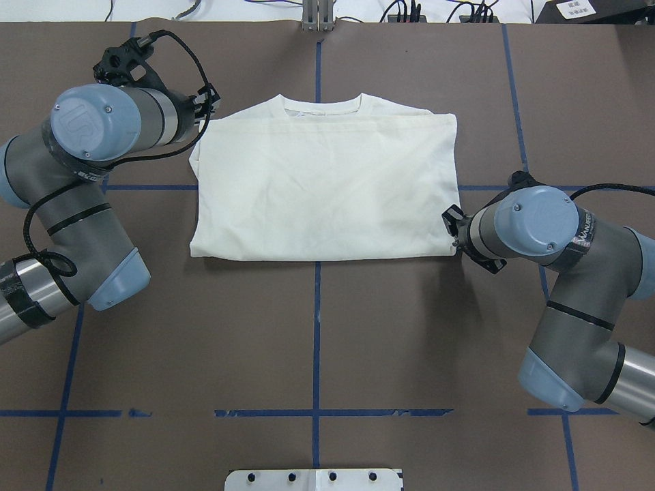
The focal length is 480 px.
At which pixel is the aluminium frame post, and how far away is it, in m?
(317, 15), 0.993 m
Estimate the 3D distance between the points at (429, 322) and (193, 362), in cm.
40.1
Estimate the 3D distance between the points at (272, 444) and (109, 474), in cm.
24.9
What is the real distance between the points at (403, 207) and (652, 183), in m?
0.490
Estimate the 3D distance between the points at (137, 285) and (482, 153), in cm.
68.0
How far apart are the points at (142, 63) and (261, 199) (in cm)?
31.4
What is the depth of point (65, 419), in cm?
75.2
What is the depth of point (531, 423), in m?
0.757
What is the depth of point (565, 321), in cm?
54.1
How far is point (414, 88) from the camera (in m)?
0.984
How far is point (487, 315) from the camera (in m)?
0.818
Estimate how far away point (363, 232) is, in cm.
84.9
